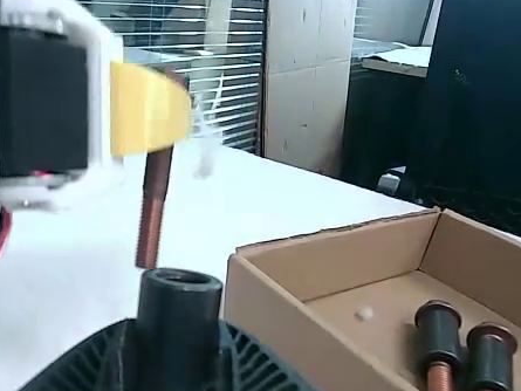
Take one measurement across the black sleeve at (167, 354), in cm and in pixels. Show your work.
Actual size ≈ 2.2 cm
Opposite edges: (124, 348), (216, 361)
Size in pixels = sqrt((216 - 124)^2 + (361 - 348)^2) = 93 px
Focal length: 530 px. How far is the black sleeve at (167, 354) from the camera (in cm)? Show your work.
Distance = focal length * actual size / size in pixels = 530 * 2.2 / 93 = 12.5 cm
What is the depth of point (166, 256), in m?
0.34
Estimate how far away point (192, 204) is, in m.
0.43
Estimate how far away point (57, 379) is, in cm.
10.6
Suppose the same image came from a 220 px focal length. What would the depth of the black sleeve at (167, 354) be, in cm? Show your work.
Distance = focal length * actual size / size in pixels = 220 * 2.2 / 93 = 5.2 cm
